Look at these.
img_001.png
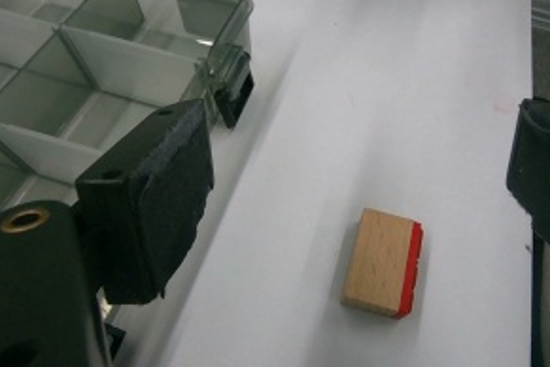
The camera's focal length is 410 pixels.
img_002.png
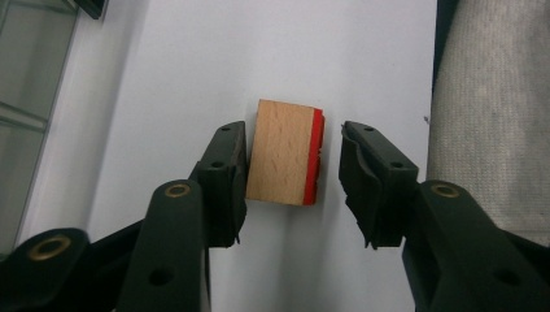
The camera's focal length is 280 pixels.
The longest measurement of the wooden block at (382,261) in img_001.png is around 0.036 m.
